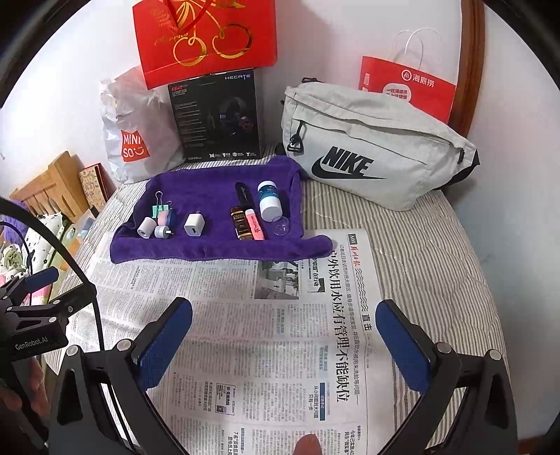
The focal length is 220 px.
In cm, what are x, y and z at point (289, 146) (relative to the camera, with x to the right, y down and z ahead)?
(1.0, -18.3, 40.2)

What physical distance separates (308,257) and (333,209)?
0.410ft

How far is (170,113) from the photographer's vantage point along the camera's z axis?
0.424 m

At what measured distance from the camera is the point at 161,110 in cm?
39.7

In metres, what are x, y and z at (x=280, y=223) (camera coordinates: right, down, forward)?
(-0.007, -0.024, 0.359)

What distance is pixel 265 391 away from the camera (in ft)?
0.653

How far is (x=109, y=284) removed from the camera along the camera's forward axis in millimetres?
286

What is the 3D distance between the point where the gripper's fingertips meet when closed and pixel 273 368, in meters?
0.144

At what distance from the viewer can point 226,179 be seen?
43.9 cm

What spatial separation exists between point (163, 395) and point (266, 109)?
62.3 cm

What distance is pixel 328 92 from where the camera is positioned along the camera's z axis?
34.0 centimetres

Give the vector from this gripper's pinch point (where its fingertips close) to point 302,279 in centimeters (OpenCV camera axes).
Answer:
(2.4, 2.1, 16.9)

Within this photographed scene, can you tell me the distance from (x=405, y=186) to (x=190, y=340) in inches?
16.53

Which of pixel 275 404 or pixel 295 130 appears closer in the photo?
pixel 275 404

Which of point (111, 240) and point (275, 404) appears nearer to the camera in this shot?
point (275, 404)

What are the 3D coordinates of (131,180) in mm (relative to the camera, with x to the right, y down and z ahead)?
(-429, -162, 475)

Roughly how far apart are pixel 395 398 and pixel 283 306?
195 mm

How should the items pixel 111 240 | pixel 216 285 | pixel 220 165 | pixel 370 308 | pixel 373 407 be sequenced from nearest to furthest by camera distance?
1. pixel 373 407
2. pixel 370 308
3. pixel 216 285
4. pixel 111 240
5. pixel 220 165

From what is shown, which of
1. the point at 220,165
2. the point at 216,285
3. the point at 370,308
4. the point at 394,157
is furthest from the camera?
the point at 220,165

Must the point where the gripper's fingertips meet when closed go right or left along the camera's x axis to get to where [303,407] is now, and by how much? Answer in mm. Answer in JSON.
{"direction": "right", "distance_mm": 20}

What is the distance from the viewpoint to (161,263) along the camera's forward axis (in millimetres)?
319

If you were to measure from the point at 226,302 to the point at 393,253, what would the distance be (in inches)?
10.58

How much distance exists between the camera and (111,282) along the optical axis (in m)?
0.289

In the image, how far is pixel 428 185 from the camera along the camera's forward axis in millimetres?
328

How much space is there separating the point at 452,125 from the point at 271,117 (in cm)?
51.1

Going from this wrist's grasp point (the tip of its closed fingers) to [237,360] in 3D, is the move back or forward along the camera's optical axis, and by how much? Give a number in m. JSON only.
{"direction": "forward", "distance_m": 0.093}

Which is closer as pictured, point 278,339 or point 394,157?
point 278,339
